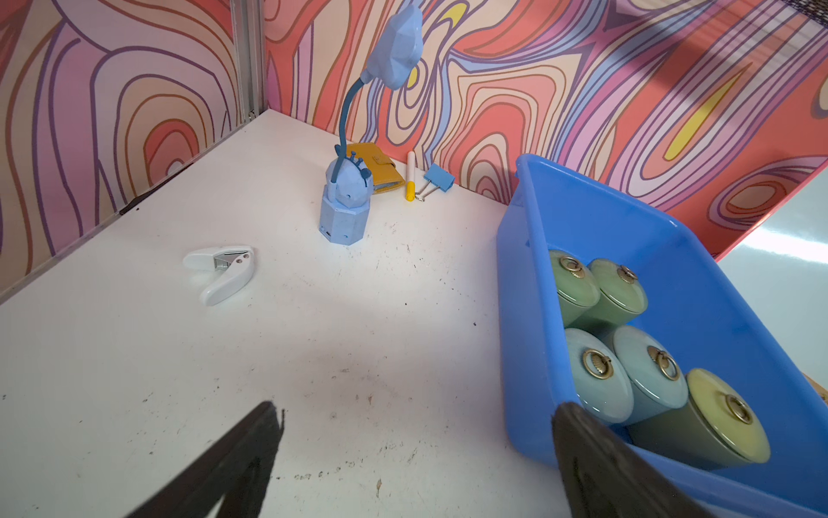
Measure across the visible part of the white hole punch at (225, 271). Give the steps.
Real span ≈ 4.8 cm
Opposite edges: (214, 247), (236, 292)
Apparent span = √((236 - 214)² + (292 - 247)²) = 50 px
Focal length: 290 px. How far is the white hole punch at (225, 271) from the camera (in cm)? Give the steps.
Distance from the camera = focal length × real span / apparent span = 290 × 4.8 / 50 = 27.8 cm
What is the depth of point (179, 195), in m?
0.348
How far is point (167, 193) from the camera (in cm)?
34.5
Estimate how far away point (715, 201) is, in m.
0.565
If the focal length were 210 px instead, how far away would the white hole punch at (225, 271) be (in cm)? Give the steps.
Distance from the camera = focal length × real span / apparent span = 210 × 4.8 / 50 = 20.2 cm
